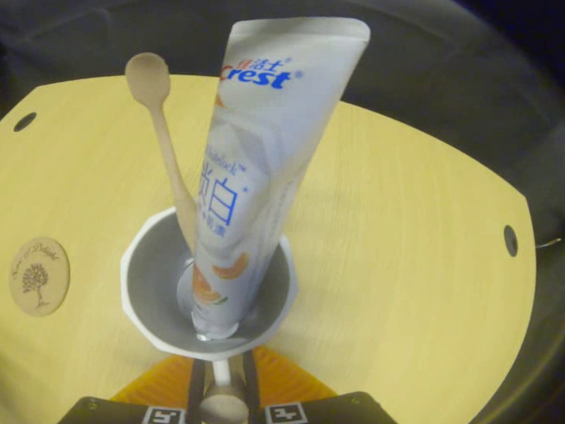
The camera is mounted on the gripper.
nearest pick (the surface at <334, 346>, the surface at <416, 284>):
the surface at <334, 346>
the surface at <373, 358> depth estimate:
16.7 centimetres
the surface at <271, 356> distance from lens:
11.2 centimetres
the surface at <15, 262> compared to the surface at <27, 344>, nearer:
the surface at <27, 344>
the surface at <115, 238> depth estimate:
18.9 centimetres
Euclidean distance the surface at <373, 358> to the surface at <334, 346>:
3.9 centimetres
